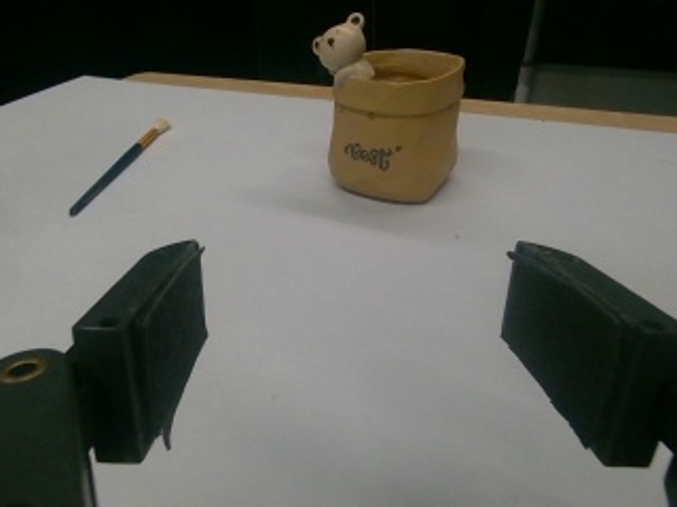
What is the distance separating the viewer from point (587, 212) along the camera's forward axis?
10.85 inches

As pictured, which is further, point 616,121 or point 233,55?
point 233,55

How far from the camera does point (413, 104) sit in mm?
254

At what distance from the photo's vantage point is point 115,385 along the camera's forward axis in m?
0.07

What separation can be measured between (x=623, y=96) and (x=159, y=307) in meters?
1.74

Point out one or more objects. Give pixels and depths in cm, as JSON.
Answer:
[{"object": "white counter", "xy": [312, 317], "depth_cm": 22.0}, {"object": "tan sack-shaped pot", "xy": [392, 127], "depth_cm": 26.4}, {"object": "blue-handled brush", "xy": [119, 165], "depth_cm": 37.2}]

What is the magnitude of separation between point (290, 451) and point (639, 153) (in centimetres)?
31.6

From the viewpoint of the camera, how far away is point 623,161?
323 millimetres

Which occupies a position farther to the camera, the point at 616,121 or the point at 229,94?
the point at 229,94

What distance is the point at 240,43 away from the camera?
146.8cm

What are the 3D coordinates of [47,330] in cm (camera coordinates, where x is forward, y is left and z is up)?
(22.4, 14.7, -3.9)

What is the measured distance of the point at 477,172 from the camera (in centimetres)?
32.5

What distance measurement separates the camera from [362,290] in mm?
233

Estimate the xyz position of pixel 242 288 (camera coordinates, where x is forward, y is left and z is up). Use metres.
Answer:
(0.241, 0.051, -0.018)

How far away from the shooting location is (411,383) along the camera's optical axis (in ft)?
0.61

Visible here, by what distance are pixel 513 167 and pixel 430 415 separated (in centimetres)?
21.3

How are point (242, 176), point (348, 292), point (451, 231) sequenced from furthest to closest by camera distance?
point (242, 176)
point (451, 231)
point (348, 292)

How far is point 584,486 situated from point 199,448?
13.2 centimetres
